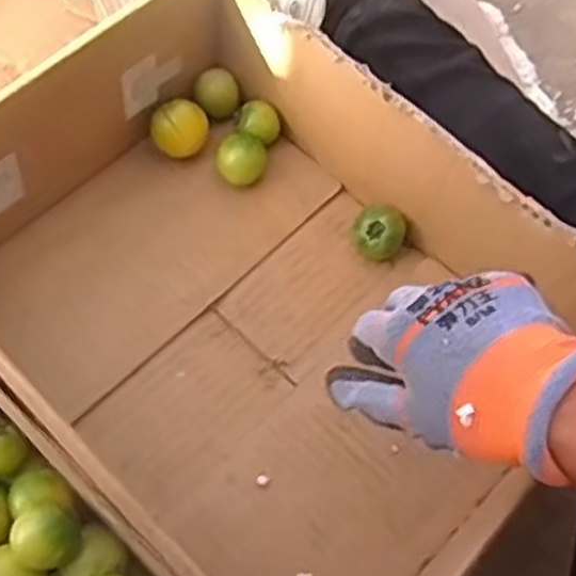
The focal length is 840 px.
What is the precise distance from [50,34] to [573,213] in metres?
0.425

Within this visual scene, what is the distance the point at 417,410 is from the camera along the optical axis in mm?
380

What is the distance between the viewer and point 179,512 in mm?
484

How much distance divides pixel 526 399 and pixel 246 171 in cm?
29.5

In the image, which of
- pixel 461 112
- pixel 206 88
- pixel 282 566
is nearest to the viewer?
pixel 282 566

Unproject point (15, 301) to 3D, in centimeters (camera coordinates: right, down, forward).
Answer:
(-17.3, 0.8, 52.9)

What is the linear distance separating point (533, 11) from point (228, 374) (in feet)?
1.603

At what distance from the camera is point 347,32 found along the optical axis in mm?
616

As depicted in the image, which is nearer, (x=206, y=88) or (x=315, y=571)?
(x=315, y=571)

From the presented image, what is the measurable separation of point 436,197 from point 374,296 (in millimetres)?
79

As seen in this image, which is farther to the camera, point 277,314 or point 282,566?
point 277,314

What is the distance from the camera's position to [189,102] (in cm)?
57.8

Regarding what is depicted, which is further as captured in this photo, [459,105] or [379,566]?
[459,105]

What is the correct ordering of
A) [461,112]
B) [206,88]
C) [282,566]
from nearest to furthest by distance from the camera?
[282,566], [461,112], [206,88]

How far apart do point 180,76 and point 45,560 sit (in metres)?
0.334

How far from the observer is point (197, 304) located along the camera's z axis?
55.3cm

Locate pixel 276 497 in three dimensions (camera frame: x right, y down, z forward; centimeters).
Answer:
(-0.7, 12.4, 49.5)

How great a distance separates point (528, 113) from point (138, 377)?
12.14 inches

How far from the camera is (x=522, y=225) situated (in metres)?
0.482

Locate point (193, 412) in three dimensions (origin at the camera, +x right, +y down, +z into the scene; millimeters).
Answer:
(-60, 79, 528)

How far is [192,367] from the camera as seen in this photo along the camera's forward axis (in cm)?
54.1

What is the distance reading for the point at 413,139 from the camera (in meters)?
0.504

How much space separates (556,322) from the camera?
37.3 cm
